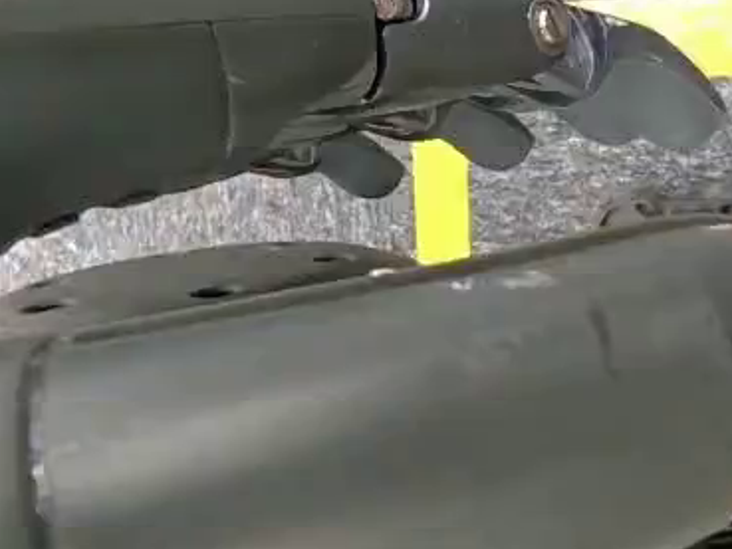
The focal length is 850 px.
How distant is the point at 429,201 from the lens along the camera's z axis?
78.1cm

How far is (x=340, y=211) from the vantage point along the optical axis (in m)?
0.85

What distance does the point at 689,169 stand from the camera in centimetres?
62.0

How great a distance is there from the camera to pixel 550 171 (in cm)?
69.8
